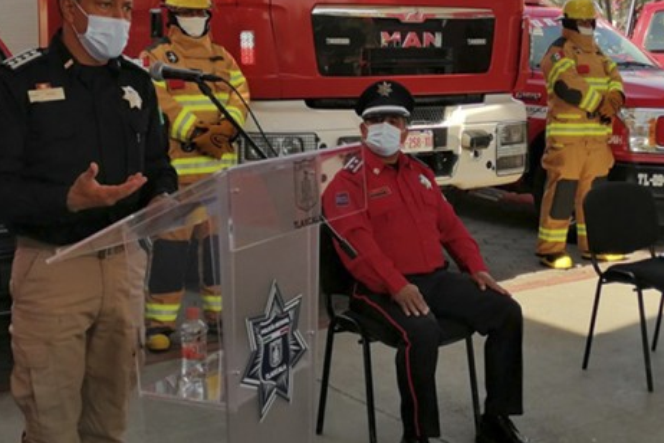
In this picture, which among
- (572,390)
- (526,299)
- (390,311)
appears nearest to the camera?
(390,311)

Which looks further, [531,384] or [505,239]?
[505,239]

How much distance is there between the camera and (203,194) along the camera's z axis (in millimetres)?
2241

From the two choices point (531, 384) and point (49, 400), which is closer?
point (49, 400)

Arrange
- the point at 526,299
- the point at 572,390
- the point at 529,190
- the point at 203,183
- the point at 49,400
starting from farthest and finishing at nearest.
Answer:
the point at 529,190 > the point at 526,299 > the point at 572,390 > the point at 49,400 > the point at 203,183

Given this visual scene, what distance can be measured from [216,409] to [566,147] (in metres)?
5.05

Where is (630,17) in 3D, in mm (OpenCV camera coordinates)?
(3897, -2656, 12691)

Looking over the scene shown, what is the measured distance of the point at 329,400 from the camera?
4641mm

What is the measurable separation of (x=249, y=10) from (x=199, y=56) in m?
0.53

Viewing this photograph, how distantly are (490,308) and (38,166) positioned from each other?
206 cm

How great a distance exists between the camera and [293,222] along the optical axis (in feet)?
7.99

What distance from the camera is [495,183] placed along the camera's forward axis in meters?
6.63

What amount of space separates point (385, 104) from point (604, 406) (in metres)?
1.74

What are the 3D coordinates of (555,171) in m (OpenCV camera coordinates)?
(1.62, -0.36, 7.10)

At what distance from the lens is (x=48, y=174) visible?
259 cm

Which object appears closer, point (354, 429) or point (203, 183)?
point (203, 183)

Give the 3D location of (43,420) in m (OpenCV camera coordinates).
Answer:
(-0.74, 0.51, 2.62)

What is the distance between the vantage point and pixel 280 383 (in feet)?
8.12

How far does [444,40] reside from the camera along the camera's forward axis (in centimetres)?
628

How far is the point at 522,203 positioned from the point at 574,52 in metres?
2.95

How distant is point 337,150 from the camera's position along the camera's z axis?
2.63 m

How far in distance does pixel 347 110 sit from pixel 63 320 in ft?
11.8

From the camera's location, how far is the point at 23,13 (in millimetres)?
6965
